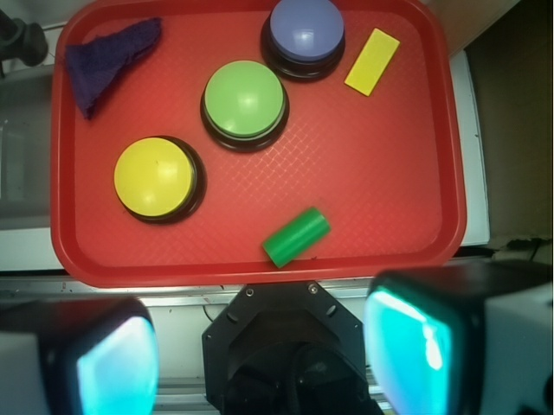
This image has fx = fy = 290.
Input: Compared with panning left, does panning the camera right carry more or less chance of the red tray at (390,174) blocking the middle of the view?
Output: more
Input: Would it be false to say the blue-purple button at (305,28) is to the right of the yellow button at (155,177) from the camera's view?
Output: no
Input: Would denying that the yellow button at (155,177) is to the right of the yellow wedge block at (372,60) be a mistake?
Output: no
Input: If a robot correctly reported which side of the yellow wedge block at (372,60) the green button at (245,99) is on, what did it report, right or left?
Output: left
